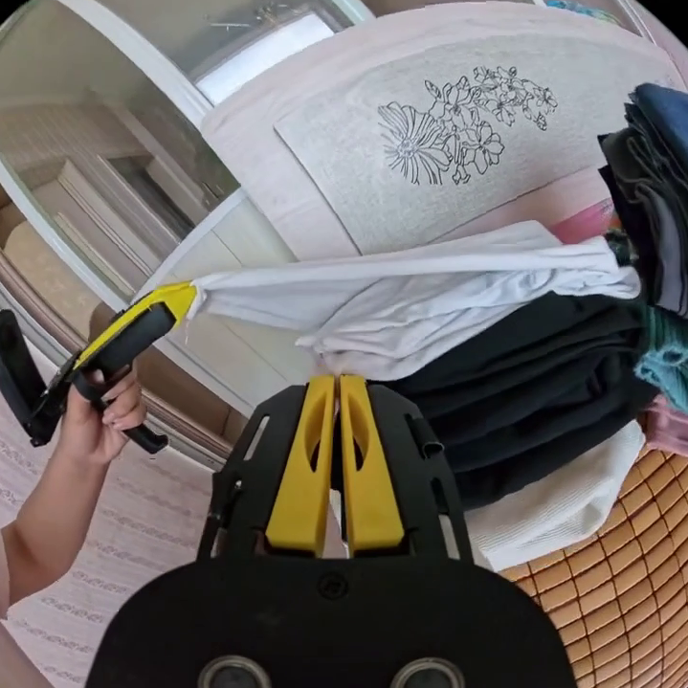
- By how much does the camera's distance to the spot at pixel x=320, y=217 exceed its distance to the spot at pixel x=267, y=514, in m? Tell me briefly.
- Estimated 0.44 metres.
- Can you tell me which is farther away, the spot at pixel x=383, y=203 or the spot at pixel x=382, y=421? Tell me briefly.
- Looks like the spot at pixel x=383, y=203.
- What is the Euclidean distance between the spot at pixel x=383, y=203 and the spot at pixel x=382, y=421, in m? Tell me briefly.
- About 0.50 metres apart.
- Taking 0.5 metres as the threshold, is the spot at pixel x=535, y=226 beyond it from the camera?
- No
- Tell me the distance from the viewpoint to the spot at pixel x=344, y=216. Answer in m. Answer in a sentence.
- That's 0.50 metres.
